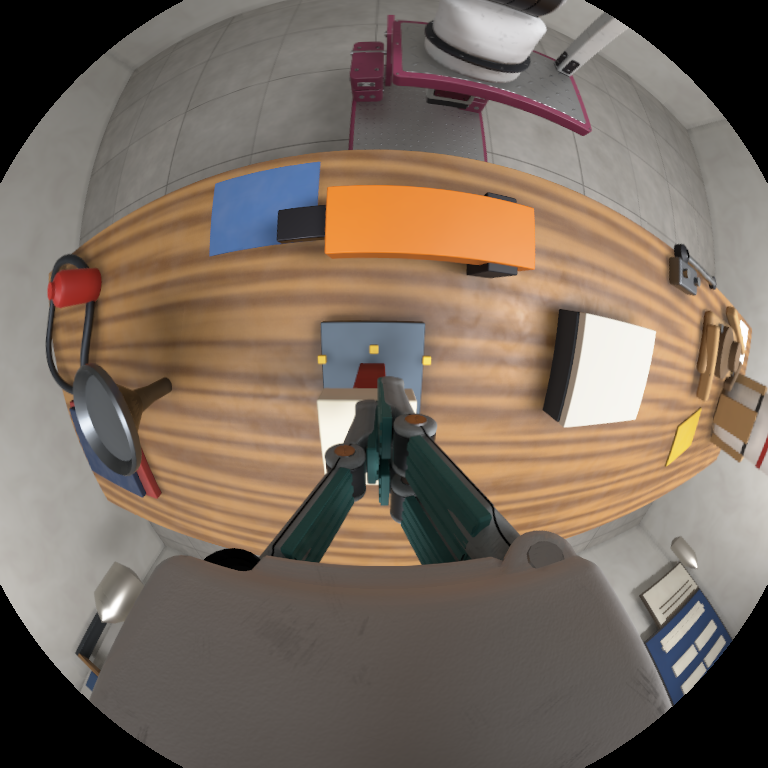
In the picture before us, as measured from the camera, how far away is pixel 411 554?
52.7 centimetres

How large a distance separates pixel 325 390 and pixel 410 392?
0.067 metres

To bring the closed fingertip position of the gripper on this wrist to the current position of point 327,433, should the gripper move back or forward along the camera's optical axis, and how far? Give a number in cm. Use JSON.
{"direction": "forward", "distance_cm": 6.7}

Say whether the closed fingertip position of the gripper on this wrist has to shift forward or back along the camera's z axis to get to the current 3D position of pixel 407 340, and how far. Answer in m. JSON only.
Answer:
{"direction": "forward", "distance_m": 0.215}

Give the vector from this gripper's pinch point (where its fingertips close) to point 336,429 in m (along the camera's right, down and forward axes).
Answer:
(-0.034, 0.012, 0.066)

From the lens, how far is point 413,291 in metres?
0.343

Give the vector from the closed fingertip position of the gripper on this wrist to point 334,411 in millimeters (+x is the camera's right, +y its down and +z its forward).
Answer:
(-34, -2, 61)

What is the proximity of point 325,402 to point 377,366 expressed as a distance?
15.3 centimetres

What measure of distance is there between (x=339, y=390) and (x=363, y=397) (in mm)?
24

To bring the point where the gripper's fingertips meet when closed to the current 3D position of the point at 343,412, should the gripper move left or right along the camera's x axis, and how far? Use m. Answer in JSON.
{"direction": "left", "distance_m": 0.027}

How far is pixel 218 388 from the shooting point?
1.259ft

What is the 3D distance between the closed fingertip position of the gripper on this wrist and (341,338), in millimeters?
234

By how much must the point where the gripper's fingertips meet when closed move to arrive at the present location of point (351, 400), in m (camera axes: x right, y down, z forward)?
(-0.021, -0.010, 0.059)

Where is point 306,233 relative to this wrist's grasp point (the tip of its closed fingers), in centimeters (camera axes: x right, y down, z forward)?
(-8.3, -18.8, 11.8)

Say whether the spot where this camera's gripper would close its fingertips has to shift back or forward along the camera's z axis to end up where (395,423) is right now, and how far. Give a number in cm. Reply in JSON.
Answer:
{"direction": "back", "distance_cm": 4.2}

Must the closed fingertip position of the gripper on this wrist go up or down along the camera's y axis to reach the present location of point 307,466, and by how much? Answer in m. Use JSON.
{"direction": "down", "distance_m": 0.124}

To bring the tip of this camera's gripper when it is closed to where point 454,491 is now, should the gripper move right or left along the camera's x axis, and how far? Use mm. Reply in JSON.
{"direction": "right", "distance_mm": 19}

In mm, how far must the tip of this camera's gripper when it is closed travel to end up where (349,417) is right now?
67

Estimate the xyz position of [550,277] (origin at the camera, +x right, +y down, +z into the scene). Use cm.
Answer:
(26.5, -16.9, 33.2)

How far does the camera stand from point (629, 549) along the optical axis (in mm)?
1673
